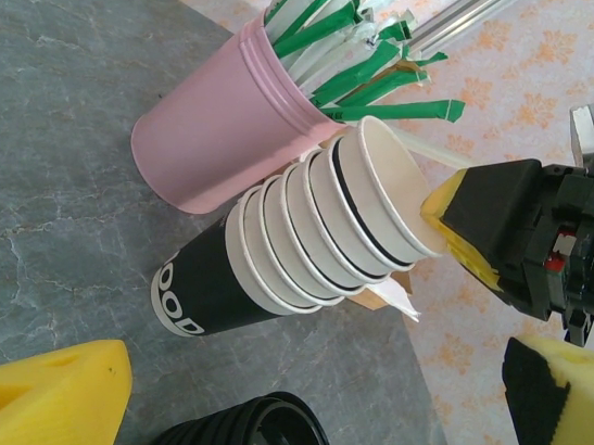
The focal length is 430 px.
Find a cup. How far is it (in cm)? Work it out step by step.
Pixel: (384, 206)
Opposite edges: (358, 125), (419, 258)
Apparent size = sqrt((419 - 358)^2 + (258 - 125)^2) = 146 px
True size ≈ 7.7 cm
Distance from the camera = focal length * true size / apparent size = 430 * 7.7 / 146 = 22.7 cm
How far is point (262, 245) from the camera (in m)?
0.249
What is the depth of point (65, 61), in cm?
34.1
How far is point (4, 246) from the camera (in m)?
0.247
